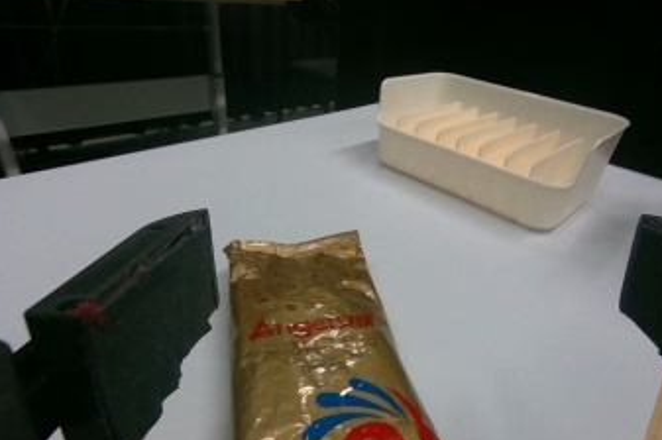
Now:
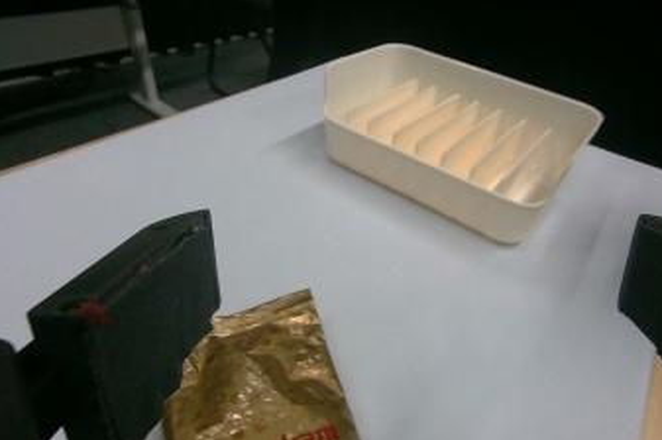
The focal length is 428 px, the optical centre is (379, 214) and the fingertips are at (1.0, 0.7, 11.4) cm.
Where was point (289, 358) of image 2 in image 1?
[337, 274]
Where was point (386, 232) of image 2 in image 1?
[427, 214]
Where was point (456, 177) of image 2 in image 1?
[491, 165]
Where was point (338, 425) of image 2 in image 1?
[377, 318]
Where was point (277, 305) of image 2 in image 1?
[328, 241]
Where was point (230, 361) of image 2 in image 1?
[288, 271]
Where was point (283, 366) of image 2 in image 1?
[332, 277]
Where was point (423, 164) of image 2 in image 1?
[462, 155]
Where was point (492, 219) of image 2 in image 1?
[523, 203]
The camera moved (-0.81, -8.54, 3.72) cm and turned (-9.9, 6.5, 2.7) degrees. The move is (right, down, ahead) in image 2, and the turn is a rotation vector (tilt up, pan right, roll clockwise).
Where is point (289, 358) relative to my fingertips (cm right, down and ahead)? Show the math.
In image 1: (337, 274)
Lens distortion: small
Corrected for the turn = (337, 274) rotated by (9.9, -6.5, -2.7) degrees = (289, 203)
Parallax in y = 203 - 358 = -155 px
Pixels from centre = 203 - 214 = -11 px
Depth = (focal length · move down - pixels from centre · move ahead) / parallax = (428 · (-8.54) - (-11) · 3.72) / (-155) = (-3655.12 - (-40.92)) / (-155) = -3614.2 / (-155) = 23.3 cm
Right of the camera = (x - centre x) · depth / focal length = (289 - 379) · 23.3 / 428 = -4.9 cm
Down from the camera = (y - centre y) · depth / focal length = (358 - 214) · 23.3 / 428 = 7.8 cm
Offset = (right, down, depth) - fingertips = (-4.9, 7.8, 23.3) - (1.0, 0.7, 11.4) = (-5.9, 7.1, 11.9) cm
Is that point where the fingertips would close? no
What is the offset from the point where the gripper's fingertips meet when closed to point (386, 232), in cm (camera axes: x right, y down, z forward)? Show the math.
In image 1: (427, 214)
Lens distortion: small
Corrected for the turn = (427, 214) rotated by (9.9, -6.5, -2.7) degrees = (377, 138)
Parallax in y = 138 - 232 = -94 px
Pixels from centre = 138 - 214 = -76 px
Depth = (focal length · move down - pixels from centre · move ahead) / parallax = (428 · (-8.54) - (-76) · 3.72) / (-94) = (-3655.12 - (-282.72)) / (-94) = -3372.4 / (-94) = 35.9 cm
Right of the camera = (x - centre x) · depth / focal length = (386 - 379) · 35.9 / 428 = 0.6 cm
Down from the camera = (y - centre y) · depth / focal length = (232 - 214) · 35.9 / 428 = 1.5 cm
Offset = (right, down, depth) - fingertips = (0.6, 1.5, 35.9) - (1.0, 0.7, 11.4) = (-0.4, 0.8, 24.5) cm
Is that point where the fingertips would close? no
